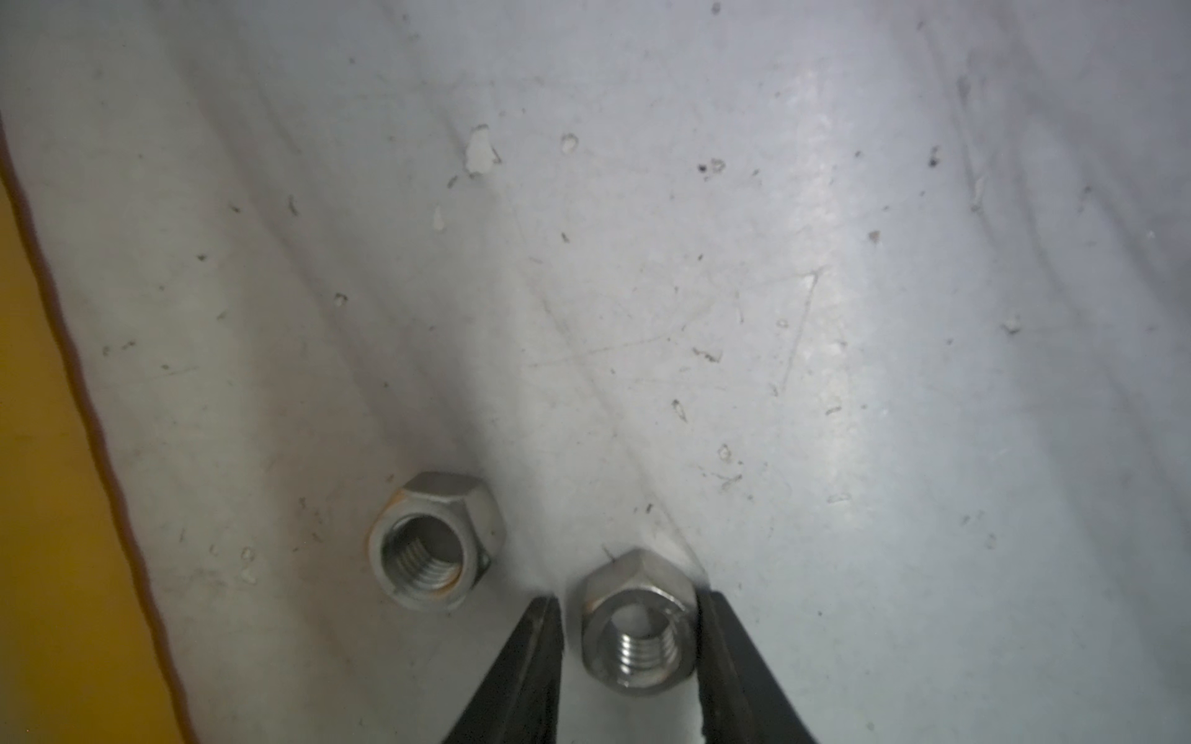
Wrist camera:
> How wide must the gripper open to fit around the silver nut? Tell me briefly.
Looks like 2.4 centimetres.
